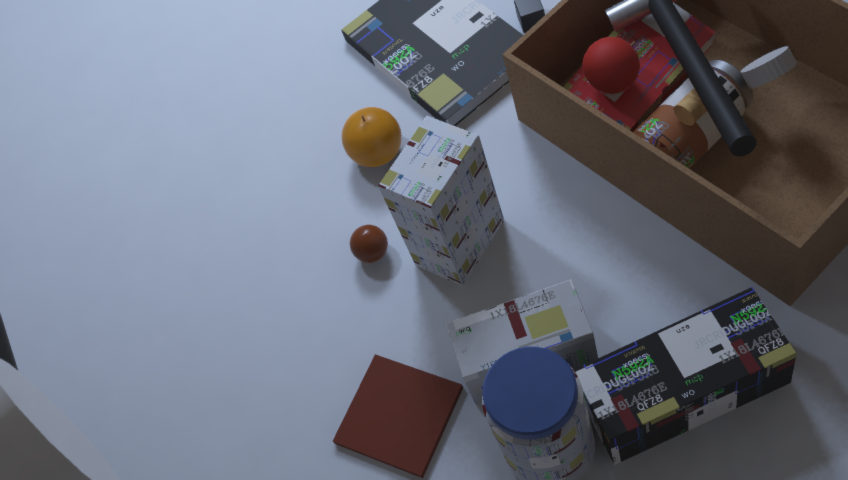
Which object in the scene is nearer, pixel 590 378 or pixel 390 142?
pixel 590 378

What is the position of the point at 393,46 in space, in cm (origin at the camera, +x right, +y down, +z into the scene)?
(-3.8, -24.1, 132.0)

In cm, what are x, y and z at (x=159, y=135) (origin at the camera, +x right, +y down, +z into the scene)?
(-34.0, -13.4, 136.2)

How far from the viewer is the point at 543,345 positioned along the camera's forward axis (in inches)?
40.04

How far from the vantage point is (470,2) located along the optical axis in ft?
4.359

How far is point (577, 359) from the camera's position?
1.053 metres

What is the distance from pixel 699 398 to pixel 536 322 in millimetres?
169

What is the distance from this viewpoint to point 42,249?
1.310 meters

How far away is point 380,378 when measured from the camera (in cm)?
111.0

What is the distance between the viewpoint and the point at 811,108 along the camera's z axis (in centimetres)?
116.7

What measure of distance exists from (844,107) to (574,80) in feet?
0.966

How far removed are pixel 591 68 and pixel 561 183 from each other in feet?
0.447

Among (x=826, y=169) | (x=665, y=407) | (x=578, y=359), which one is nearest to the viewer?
(x=665, y=407)

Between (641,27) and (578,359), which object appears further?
(641,27)

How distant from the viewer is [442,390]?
3.570 ft

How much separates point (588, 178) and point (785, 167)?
0.210 metres

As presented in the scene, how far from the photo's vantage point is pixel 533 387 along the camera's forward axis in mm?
913

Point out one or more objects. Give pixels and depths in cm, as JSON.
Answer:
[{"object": "jar", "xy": [538, 415], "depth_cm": 90.0}, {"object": "block", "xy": [528, 13], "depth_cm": 128.8}]
